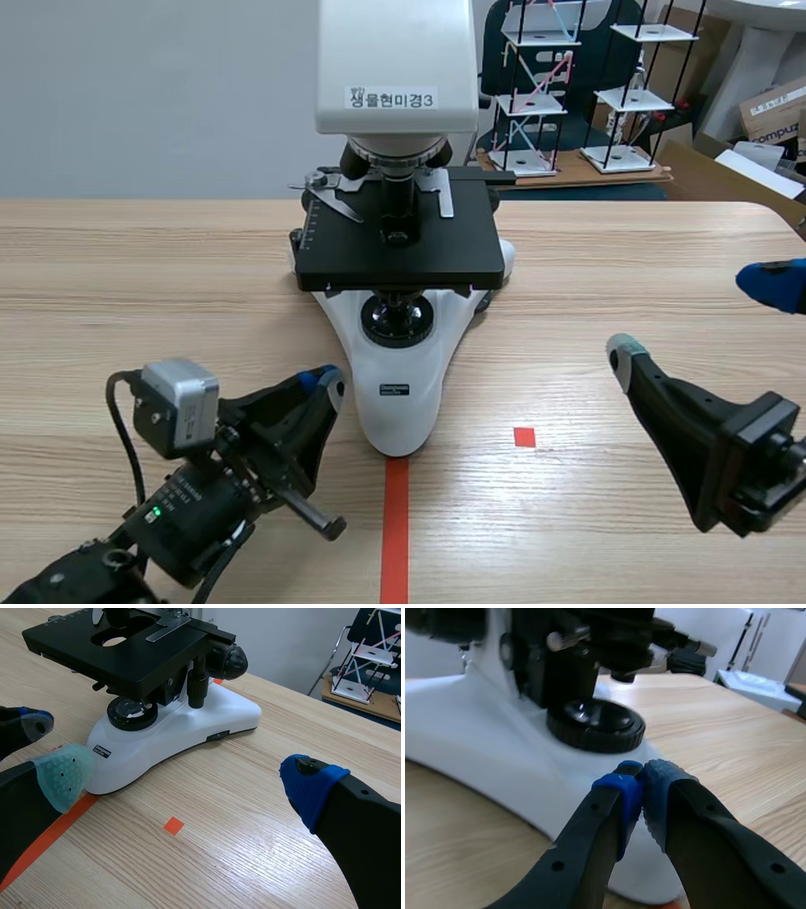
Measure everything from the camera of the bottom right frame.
[request] Relative to the camera, is the surface at (700,890) nearer than the surface at (548,775)?
[reply] yep
[request] How far is it from the diaphragm @ (614,658) over to the surface at (483,732) (centimeters)? Round it.
[reply] 10
[request] Is the surface at (482,683) farther from the camera than the diaphragm @ (614,658)?
[reply] yep
[request] Checking: how far is the surface at (483,732) from my camera right now (centimeters)? Round it.
[reply] 21
[request] Work out which of the surface at (647,798) and the surface at (624,635) is closer to the camera.
[reply] surface at (647,798)
[request] Need depth of the surface at (506,775) from the camera. Report lengths in centimeters. Round it.
[reply] 20
